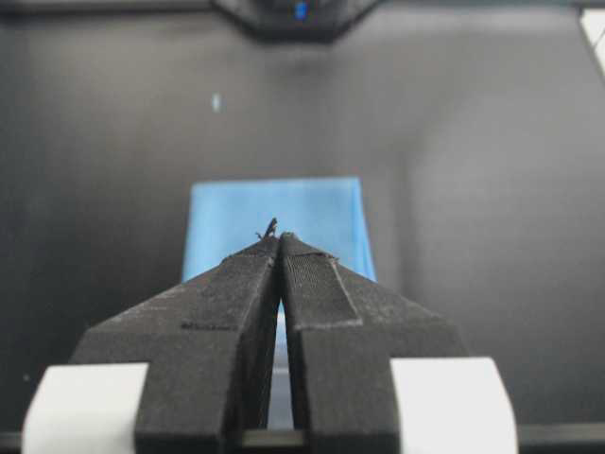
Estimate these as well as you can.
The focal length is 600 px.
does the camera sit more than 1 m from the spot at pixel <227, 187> nope
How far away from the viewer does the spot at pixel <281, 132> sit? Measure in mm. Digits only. 599
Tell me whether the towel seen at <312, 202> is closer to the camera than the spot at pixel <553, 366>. nope
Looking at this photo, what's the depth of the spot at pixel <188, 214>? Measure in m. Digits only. 0.541
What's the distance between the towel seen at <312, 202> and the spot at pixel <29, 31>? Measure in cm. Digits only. 43.4
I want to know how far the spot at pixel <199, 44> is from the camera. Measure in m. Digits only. 0.688
